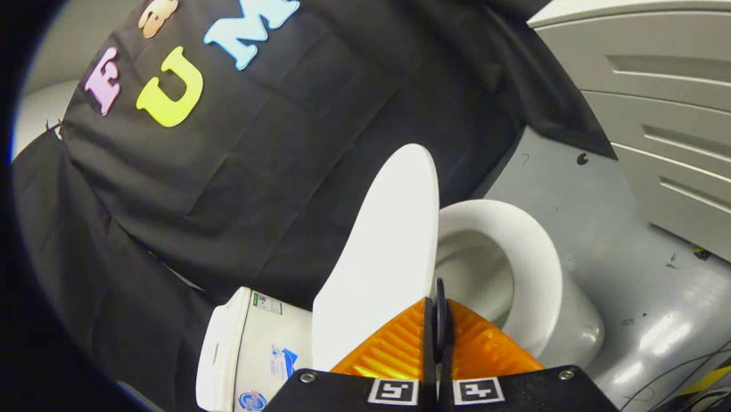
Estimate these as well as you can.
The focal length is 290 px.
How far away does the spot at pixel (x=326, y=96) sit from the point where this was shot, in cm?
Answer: Approximately 97.2 centimeters.
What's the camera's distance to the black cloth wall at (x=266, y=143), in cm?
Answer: Approximately 101.0 centimeters.
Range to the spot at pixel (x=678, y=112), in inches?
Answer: Approximately 5.4 inches.
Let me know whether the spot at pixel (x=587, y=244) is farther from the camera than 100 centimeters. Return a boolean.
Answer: False
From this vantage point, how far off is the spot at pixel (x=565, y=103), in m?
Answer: Approximately 0.773 meters.
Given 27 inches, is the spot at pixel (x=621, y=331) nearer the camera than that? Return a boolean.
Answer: True
